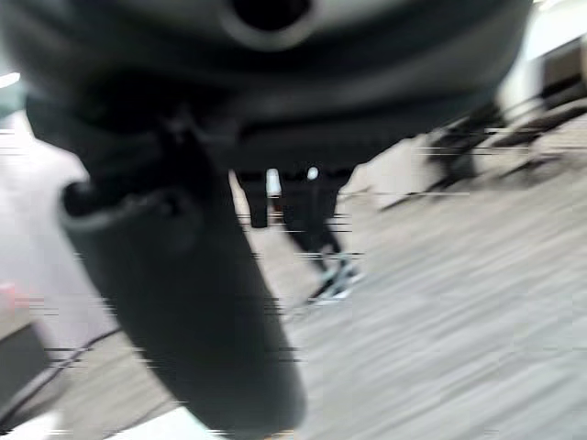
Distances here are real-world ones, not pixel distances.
- Give me the direct distance from the spot at (398, 376) to the spot at (254, 419).
- Around 100.4 centimetres
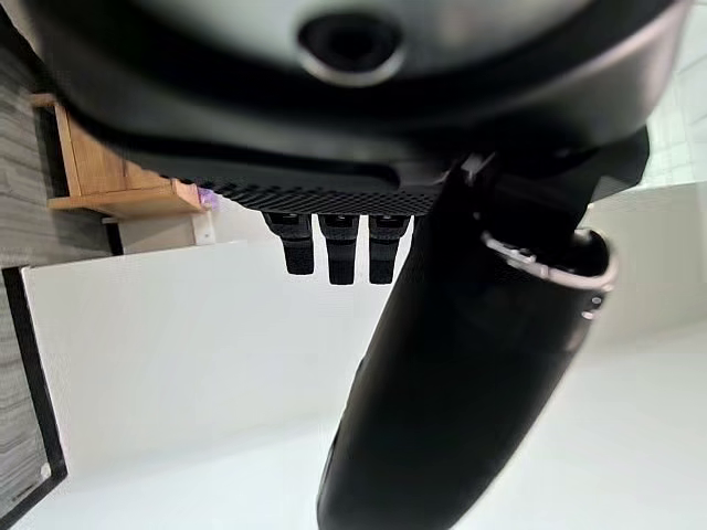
- Give me the direct distance from the spot at (666, 375) to the spot at (49, 394).
- Around 180.1 centimetres
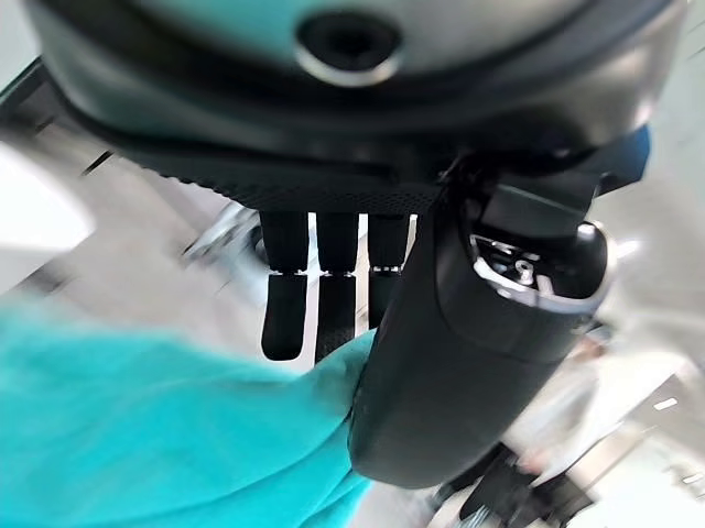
- Give me the direct distance from the spot at (399, 406) to the spot at (305, 275).
- Around 9.4 centimetres
